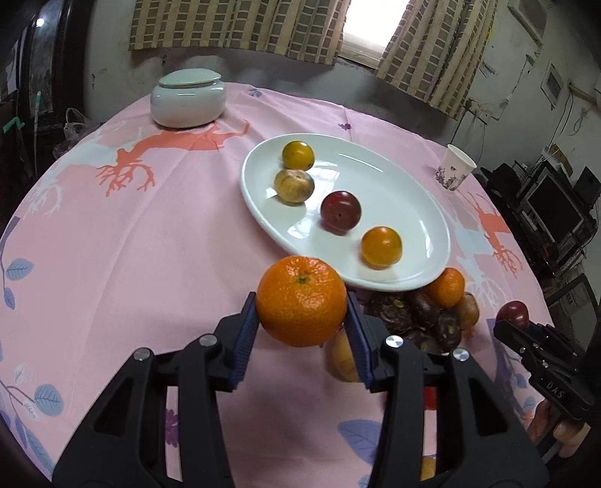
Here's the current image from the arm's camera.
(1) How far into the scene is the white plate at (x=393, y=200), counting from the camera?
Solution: 30.5 centimeters or so.
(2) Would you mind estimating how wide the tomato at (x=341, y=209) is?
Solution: Close to 4.1 centimeters.
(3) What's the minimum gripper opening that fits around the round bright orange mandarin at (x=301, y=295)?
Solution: Maybe 4.2 centimeters.
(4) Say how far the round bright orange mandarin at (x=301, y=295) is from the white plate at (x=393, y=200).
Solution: 25.8 centimeters
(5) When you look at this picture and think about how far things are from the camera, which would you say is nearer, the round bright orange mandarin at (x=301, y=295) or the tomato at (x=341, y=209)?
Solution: The round bright orange mandarin is closer to the camera.
